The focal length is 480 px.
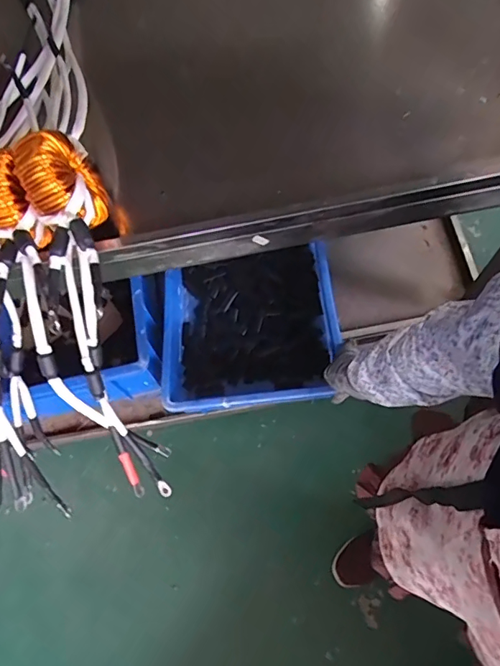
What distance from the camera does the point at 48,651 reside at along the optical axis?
1242 millimetres

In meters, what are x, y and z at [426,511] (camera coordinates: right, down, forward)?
(0.199, 0.202, 0.541)

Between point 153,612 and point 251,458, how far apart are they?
467 millimetres

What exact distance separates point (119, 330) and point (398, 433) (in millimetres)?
771

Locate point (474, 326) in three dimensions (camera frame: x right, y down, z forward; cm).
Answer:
(16.4, -0.5, 34.9)

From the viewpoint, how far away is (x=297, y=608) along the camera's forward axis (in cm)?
118.8

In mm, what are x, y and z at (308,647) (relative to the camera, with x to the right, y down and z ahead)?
(142, 763, 1161)

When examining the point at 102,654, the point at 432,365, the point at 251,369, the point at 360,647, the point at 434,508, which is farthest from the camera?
the point at 102,654

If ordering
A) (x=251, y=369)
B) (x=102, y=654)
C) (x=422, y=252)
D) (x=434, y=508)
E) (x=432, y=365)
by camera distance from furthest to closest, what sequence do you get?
(x=102, y=654), (x=422, y=252), (x=251, y=369), (x=434, y=508), (x=432, y=365)

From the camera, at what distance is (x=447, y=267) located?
0.928m

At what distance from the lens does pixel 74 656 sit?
1.246 meters

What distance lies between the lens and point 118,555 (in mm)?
1290

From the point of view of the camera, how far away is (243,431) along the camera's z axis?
1.363 metres

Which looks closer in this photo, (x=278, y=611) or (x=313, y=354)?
(x=313, y=354)

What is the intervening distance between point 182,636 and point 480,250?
4.765 ft

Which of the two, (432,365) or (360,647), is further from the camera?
(360,647)

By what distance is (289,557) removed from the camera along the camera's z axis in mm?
1221

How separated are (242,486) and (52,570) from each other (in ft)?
1.826

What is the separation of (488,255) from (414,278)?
82.2 centimetres

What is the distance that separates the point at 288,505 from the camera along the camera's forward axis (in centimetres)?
128.0

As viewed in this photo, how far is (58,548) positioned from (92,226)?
111.5cm

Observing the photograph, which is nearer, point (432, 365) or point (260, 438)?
point (432, 365)

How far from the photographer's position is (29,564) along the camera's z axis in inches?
50.41
